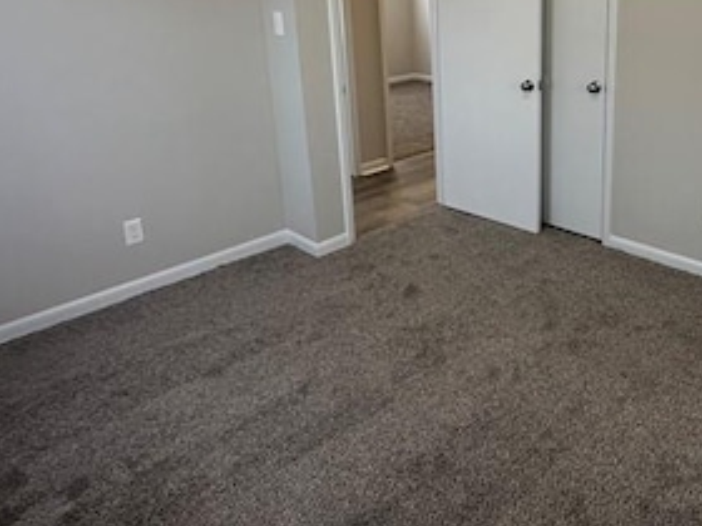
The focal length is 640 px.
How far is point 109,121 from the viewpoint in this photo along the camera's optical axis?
3103 mm

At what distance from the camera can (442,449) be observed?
2179mm

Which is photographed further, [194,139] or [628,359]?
[194,139]

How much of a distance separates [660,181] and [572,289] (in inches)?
27.6

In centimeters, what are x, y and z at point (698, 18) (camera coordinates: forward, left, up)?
(244, -154, 107)

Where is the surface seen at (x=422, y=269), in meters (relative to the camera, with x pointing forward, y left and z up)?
(3.33, -0.39, -0.02)

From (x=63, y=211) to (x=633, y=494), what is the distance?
2.55 meters

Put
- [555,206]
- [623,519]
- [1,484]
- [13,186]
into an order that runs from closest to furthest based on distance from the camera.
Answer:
[623,519] < [1,484] < [13,186] < [555,206]

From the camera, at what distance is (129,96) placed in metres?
3.11

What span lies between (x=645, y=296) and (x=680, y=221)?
1.47ft

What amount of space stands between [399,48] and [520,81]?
17.0 ft

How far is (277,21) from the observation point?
323 cm

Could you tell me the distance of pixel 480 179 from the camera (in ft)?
12.5

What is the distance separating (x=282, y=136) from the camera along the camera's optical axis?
3.58 metres

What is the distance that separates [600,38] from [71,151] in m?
2.49

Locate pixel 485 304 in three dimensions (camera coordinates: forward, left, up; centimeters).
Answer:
(294, -63, -18)

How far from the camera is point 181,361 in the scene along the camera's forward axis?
2.85 meters

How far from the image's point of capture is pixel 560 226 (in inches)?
141

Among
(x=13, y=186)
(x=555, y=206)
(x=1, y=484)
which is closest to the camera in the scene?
(x=1, y=484)

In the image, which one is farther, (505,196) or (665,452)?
(505,196)

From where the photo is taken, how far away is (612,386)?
231 cm

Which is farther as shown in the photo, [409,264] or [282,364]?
[409,264]

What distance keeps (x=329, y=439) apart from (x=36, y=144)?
5.77 feet
